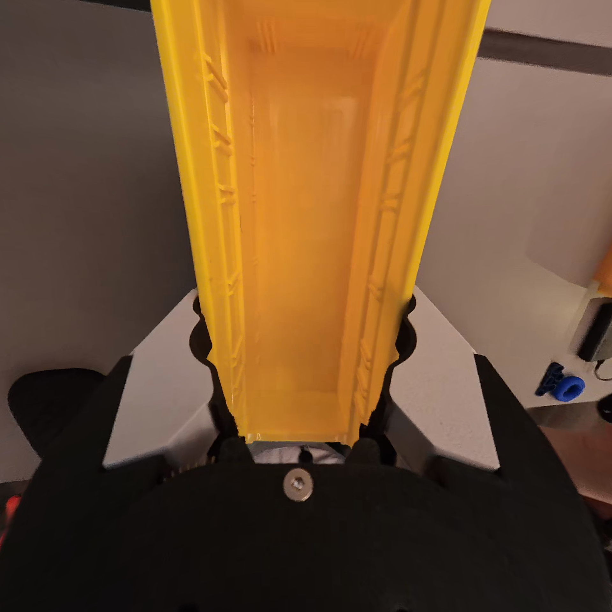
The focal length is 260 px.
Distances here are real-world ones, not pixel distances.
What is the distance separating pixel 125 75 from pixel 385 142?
10.34 inches

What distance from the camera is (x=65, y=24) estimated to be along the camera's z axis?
218mm

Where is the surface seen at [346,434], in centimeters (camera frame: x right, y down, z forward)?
(3.3, 10.5, 21.0)

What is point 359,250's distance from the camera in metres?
0.178

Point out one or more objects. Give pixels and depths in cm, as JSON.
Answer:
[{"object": "long yellow bin", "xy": [308, 198], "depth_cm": 18.3}]

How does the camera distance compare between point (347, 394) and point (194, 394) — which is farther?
point (347, 394)

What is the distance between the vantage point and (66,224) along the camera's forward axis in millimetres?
276

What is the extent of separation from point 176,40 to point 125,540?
136mm

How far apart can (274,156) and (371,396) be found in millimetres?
167

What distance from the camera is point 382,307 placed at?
13.7 cm

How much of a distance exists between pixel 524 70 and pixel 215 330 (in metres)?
0.434

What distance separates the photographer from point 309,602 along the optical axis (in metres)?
0.038

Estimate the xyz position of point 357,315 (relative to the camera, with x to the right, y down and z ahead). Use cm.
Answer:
(3.6, 0.7, 18.2)

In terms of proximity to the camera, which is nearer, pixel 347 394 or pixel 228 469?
pixel 228 469

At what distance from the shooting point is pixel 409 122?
11.3cm

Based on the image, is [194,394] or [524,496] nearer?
[524,496]

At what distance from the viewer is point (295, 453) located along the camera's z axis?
495 millimetres

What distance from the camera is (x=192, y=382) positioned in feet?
0.250
